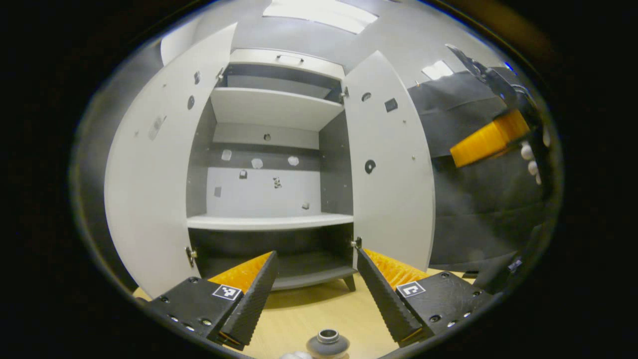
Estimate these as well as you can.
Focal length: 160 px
> is the camera less than 0.37 metres away from the point at (419,153)
Yes.
> Does the point at (287,231) or the point at (381,99) sit farther from the camera?
The point at (287,231).
> how about the point at (220,109), is it farther than 0.9 metres from the camera
No.
> What is the distance between the camera and the point at (399,240)? Round it.
0.30 metres.
> Farther one, the point at (389,76) or the point at (294,249)?
The point at (294,249).
